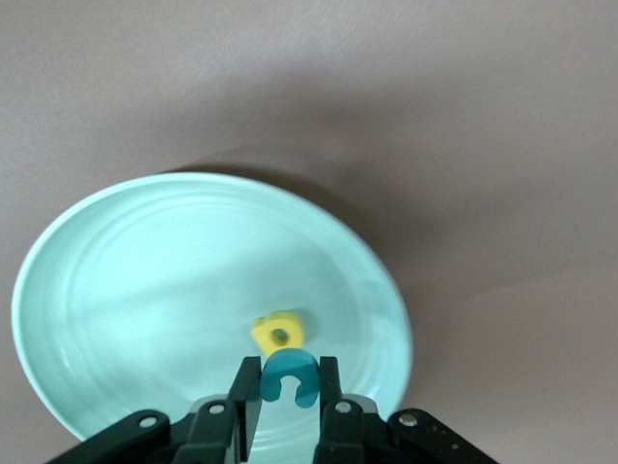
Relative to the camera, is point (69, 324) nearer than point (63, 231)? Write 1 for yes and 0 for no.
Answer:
0
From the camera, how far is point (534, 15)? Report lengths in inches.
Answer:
About 6.0 inches
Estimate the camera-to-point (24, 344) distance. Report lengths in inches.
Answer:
About 7.3 inches
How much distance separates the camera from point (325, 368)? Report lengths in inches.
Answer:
About 5.8 inches
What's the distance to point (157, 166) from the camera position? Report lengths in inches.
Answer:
About 7.0 inches
